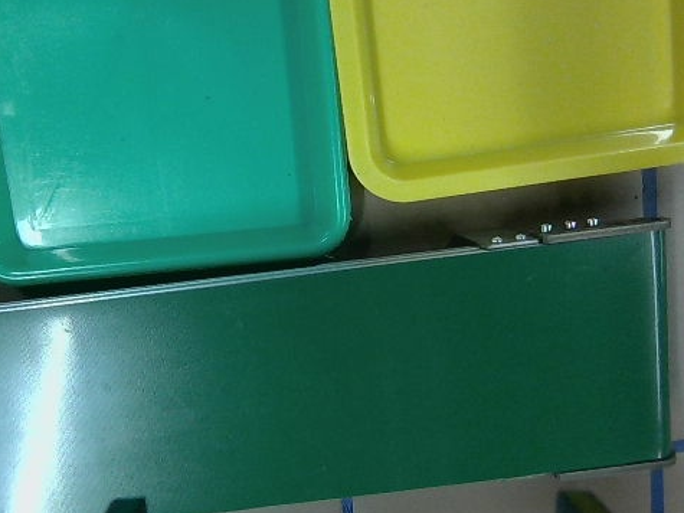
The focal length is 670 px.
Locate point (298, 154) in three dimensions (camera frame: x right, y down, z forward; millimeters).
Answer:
(-30, -70, 460)

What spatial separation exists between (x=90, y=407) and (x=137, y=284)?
88 millimetres

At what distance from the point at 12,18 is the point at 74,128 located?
8.0 cm

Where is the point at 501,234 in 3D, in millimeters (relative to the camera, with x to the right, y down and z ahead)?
(101, -14, 432)

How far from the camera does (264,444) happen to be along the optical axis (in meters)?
0.423

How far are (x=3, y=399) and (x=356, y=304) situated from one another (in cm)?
22.9

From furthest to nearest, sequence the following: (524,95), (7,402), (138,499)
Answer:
(524,95), (7,402), (138,499)

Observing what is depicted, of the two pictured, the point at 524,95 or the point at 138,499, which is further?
the point at 524,95

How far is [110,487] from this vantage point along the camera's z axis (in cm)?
42.1

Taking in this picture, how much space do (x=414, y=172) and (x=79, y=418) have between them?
0.882 ft

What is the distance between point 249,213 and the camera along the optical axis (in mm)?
464

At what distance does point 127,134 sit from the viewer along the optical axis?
1.471 feet

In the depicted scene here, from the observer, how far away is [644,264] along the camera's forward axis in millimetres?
423

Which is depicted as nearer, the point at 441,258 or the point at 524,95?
the point at 441,258

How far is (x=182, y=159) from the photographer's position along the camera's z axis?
45.4 cm

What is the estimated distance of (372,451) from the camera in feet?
1.407

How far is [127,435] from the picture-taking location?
41.6cm

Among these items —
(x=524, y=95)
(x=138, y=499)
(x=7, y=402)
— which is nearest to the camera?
(x=138, y=499)

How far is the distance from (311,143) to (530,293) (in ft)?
0.563

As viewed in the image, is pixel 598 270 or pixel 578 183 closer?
pixel 598 270

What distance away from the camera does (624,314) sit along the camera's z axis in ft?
1.403

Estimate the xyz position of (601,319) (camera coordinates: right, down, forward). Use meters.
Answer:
(0.160, 0.039, 0.427)

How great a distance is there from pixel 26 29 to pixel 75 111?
6.0 centimetres
